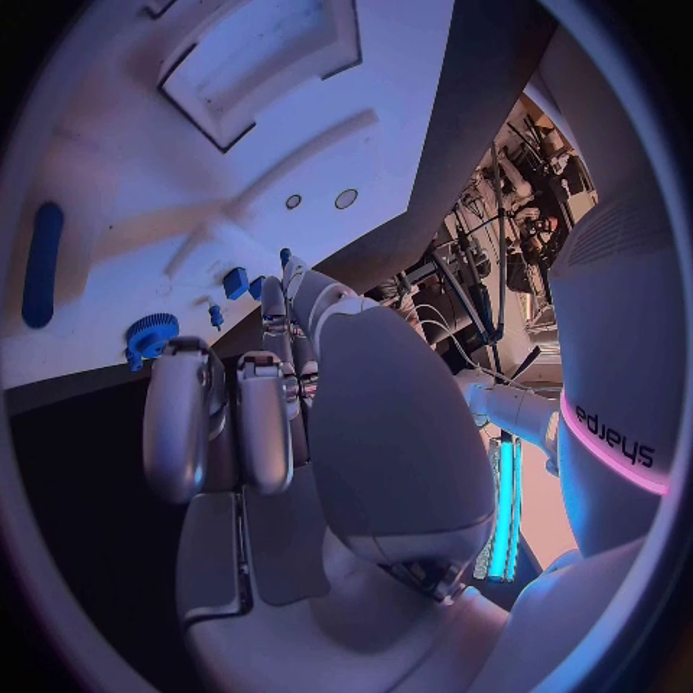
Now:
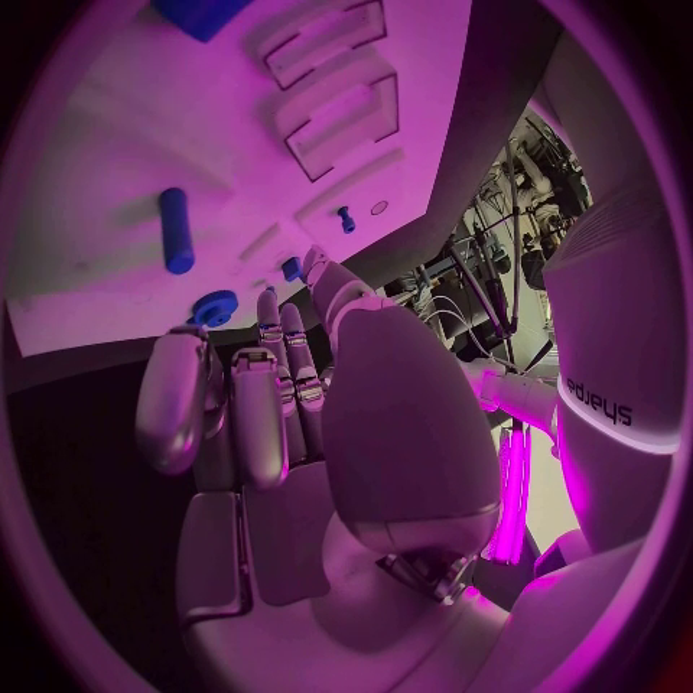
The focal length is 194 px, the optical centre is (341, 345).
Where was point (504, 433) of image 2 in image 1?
[493, 444]
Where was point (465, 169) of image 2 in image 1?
[454, 155]
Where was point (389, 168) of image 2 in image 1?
[354, 138]
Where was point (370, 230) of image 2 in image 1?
[337, 229]
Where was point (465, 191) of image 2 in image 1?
[452, 185]
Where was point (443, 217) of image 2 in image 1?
[427, 217]
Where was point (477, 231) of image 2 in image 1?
[460, 234]
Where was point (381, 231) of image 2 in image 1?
[352, 232]
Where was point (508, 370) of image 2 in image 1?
[497, 381]
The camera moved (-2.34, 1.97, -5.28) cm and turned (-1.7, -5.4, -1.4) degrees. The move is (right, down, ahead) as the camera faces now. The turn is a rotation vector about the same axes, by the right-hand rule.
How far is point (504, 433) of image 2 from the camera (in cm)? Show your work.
Match in image 1: (493, 444)
Lens distortion: too large to triangulate
Depth by eye ≈ 52.9 cm
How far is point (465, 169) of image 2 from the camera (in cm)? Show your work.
Match in image 1: (454, 155)
Lens distortion: too large to triangulate
Depth by eye ≈ 19.4 cm
